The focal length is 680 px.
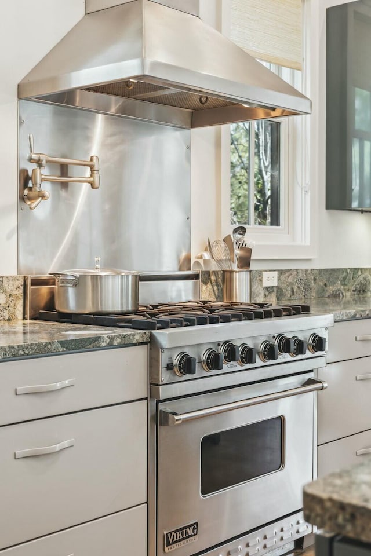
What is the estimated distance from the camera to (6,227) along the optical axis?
2371 mm

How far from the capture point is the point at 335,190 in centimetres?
376

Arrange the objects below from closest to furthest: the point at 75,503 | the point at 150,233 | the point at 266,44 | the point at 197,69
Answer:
1. the point at 75,503
2. the point at 197,69
3. the point at 150,233
4. the point at 266,44

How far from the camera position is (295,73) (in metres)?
3.71

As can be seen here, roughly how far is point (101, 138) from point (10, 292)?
72 cm

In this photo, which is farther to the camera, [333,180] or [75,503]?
[333,180]

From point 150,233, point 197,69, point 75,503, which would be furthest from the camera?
point 150,233

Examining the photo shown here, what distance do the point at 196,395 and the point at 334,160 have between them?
2.09 meters

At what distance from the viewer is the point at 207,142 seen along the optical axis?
3127 mm

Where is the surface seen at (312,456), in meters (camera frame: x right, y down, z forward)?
(0.48, 0.68, 2.60)

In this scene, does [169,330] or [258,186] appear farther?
[258,186]

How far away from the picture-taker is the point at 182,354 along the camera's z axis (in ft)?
6.61

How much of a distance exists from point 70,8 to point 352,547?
239 cm

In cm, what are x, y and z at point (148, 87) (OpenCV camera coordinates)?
(-14, -71, 256)

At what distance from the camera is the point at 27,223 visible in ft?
7.97

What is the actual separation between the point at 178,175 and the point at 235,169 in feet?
1.81

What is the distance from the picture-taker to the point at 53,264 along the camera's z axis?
8.18 ft

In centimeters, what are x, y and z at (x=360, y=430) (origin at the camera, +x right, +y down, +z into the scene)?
(75, 65, 292)

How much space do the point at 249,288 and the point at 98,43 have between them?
1.28 m

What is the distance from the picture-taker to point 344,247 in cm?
394

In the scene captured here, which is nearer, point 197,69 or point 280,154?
point 197,69

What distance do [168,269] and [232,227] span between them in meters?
0.52

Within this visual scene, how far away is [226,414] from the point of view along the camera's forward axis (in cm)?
220
